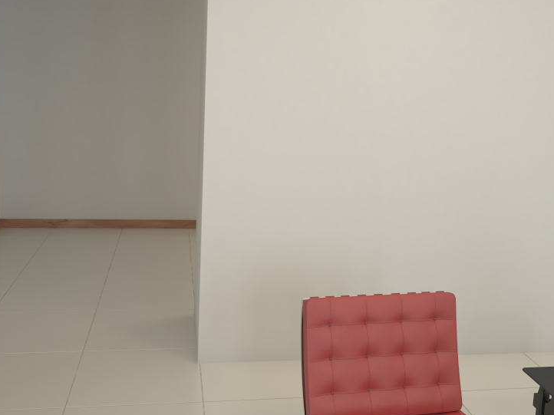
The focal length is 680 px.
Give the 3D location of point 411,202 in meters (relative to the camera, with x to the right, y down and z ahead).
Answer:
(0.82, -0.03, 4.14)

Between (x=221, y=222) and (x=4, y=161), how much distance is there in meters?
3.98

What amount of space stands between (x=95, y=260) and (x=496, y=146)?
3.69 meters

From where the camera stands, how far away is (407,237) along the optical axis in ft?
13.7

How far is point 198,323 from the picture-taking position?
4.15 metres

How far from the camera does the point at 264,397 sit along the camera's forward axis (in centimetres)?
375

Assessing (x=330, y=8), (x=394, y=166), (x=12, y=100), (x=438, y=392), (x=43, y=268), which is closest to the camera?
(x=438, y=392)

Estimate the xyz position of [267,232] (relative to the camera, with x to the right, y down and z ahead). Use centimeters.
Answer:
(-6, 15, 404)

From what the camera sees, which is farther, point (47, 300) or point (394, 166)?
point (47, 300)

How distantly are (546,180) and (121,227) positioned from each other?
15.1 feet

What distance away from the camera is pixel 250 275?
4.08 metres

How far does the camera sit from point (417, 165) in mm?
4093

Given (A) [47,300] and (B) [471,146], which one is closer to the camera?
(B) [471,146]

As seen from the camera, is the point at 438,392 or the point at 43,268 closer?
the point at 438,392

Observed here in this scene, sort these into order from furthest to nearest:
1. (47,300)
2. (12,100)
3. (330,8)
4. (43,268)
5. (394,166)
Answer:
(12,100)
(43,268)
(47,300)
(394,166)
(330,8)

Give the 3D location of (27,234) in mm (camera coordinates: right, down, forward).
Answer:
(-2512, 265, 6958)

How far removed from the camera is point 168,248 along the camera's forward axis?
665 centimetres

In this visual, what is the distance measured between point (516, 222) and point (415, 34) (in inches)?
53.7

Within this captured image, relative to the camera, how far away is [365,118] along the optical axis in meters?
3.99

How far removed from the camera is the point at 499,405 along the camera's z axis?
3753 millimetres

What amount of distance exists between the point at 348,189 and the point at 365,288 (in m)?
0.63

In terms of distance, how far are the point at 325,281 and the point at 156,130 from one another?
3660 millimetres

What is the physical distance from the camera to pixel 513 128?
13.6 ft
